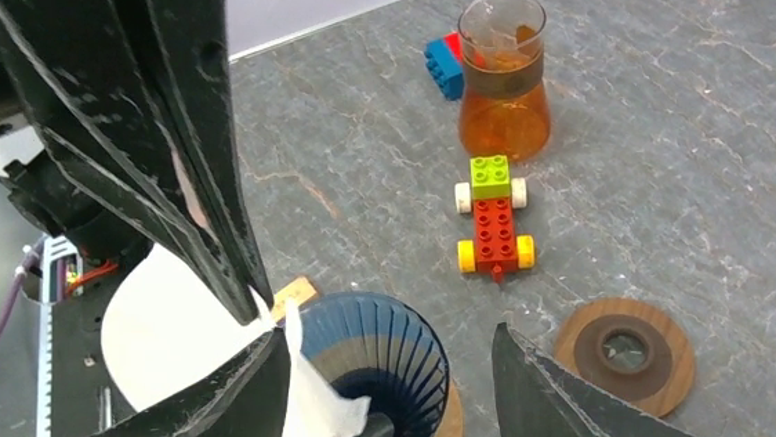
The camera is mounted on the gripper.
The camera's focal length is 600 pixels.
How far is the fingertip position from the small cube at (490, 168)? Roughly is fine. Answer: Around 39 cm
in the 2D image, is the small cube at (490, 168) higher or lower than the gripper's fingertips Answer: Higher
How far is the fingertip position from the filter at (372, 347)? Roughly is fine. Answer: Around 15 cm
